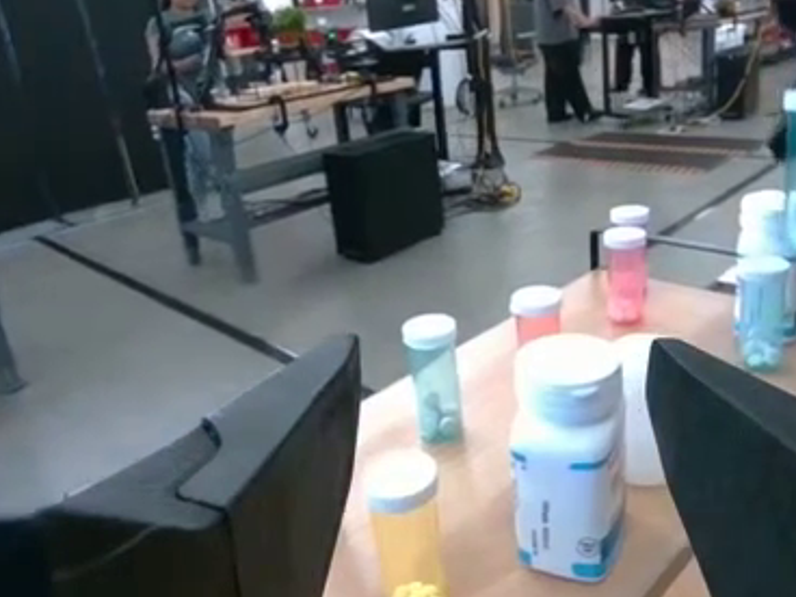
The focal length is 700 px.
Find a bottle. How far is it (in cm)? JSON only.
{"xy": [567, 425], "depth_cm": 24.4}
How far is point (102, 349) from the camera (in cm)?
279.5
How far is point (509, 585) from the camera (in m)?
0.26
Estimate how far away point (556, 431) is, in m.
0.24
